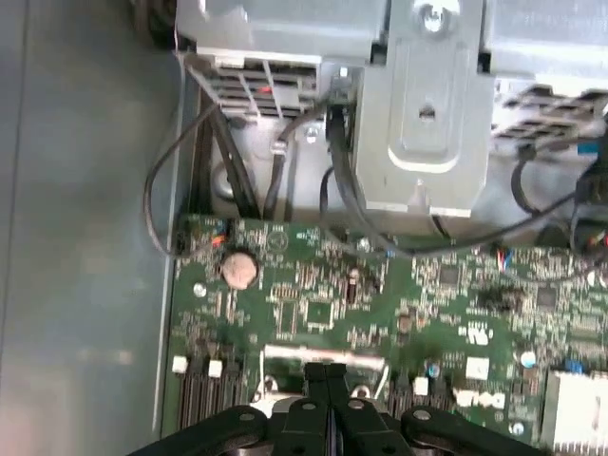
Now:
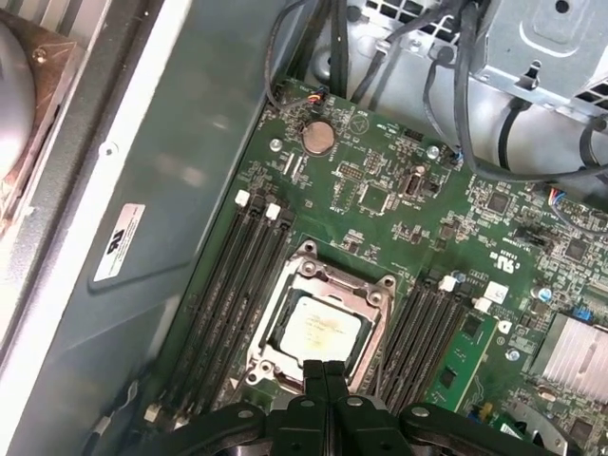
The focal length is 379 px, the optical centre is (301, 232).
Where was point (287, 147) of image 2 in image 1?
[212, 288]
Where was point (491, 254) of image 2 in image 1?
[459, 330]
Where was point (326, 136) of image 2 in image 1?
[246, 267]
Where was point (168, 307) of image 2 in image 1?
out of view
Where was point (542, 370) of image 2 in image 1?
[553, 435]
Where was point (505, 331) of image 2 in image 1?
[501, 405]
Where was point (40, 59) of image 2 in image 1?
out of view
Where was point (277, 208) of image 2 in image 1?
[219, 364]
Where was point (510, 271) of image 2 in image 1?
[485, 342]
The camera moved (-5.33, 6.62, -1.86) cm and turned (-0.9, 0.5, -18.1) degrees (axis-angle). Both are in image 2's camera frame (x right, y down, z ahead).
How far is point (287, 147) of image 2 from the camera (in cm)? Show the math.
Same point in image 1: (212, 288)
Lens distortion: small
Without the rotation = (212, 288) rotated by (0.9, -0.5, 18.1) degrees = (197, 251)
Parallax in y = 251 - 147 = 104 px
Pixels from centre = 251 - 232 = 19 px
Depth = (focal length · move down - pixels from centre · move ahead) / parallax = (379 · 6.62 - 19 · (-1.86)) / 104 = (2508.98 - (-35.34)) / 104 = 2544.32 / 104 = 24.5 cm
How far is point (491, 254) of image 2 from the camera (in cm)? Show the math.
Same point in image 1: (459, 330)
Lens distortion: small
Without the rotation = (459, 330) rotated by (0.9, -0.5, 18.1) degrees = (417, 367)
Parallax in y = 367 - 254 = 113 px
Pixels from centre = 367 - 232 = 135 px
Depth = (focal length · move down - pixels from centre · move ahead) / parallax = (379 · 6.62 - 135 · (-1.86)) / 113 = (2508.98 - (-251.1)) / 113 = 2760.08 / 113 = 24.4 cm
